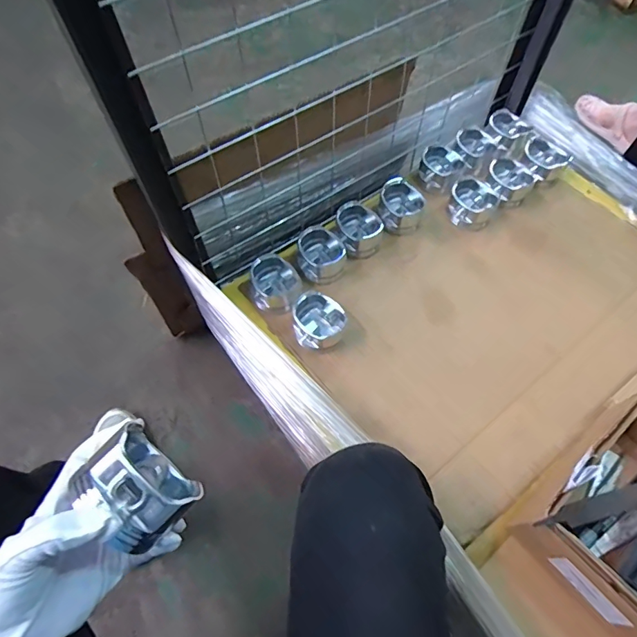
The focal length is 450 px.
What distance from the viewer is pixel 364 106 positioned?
621 mm

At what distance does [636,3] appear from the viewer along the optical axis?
1481 mm

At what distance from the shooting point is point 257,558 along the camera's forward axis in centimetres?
76.7

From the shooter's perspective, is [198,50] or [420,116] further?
[420,116]

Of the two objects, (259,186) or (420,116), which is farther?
(420,116)

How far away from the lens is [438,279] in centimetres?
71.1

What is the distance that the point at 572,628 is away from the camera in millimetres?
490

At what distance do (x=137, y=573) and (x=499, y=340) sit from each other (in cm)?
68.5

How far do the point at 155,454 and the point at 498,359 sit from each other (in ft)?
1.590

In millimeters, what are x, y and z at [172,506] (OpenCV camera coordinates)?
(-98, 126, 301)

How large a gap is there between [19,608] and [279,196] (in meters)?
0.545

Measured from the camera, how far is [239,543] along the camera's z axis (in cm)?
78.0

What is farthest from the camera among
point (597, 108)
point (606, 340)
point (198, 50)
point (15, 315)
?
point (597, 108)

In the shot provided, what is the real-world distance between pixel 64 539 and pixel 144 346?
711 mm

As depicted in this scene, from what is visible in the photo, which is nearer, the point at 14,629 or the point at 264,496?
the point at 14,629

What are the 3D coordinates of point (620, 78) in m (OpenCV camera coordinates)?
(0.925, -0.736, 1.385)

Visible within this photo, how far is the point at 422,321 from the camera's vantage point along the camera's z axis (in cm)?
67.4

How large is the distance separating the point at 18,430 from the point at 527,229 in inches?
38.35

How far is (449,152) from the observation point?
2.569 ft

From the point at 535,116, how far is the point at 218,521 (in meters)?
0.941

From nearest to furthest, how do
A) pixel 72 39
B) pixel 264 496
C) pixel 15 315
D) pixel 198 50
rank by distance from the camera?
pixel 72 39 → pixel 198 50 → pixel 264 496 → pixel 15 315

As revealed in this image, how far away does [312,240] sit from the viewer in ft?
2.283

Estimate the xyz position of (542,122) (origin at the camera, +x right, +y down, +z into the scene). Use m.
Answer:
(0.417, -0.366, 0.840)
